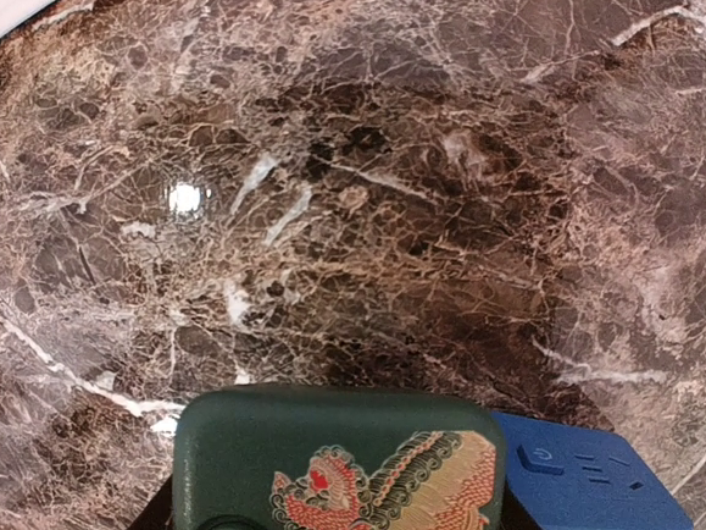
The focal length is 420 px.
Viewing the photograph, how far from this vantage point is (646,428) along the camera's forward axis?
12.5 centimetres

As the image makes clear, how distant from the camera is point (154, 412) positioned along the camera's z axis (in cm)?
15.0

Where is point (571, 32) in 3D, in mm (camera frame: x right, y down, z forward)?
(73, -77, 112)

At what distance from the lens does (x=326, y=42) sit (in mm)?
123

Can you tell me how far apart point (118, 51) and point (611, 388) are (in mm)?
224

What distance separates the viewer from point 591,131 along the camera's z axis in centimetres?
11.6

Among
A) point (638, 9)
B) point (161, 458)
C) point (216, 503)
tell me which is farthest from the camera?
point (161, 458)

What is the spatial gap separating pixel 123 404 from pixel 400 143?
0.150m

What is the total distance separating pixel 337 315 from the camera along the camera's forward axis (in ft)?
0.441

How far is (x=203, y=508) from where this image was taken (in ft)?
0.197

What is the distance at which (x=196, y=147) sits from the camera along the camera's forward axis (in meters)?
0.133

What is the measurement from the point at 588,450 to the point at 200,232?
5.77 inches

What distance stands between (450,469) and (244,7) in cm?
14.8

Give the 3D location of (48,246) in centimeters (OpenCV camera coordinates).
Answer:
(-13.1, -0.8, 14.7)

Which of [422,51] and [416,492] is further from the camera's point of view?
[422,51]

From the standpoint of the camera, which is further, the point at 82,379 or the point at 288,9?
the point at 82,379

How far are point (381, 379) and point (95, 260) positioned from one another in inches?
4.65

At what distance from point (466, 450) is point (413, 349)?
0.228 feet

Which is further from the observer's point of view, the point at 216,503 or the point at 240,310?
the point at 240,310

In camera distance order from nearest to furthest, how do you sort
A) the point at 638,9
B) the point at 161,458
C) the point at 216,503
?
the point at 216,503, the point at 638,9, the point at 161,458

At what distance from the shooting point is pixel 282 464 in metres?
0.062

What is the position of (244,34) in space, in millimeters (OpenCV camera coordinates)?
(-37, -79, 125)

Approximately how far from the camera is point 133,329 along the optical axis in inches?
5.73
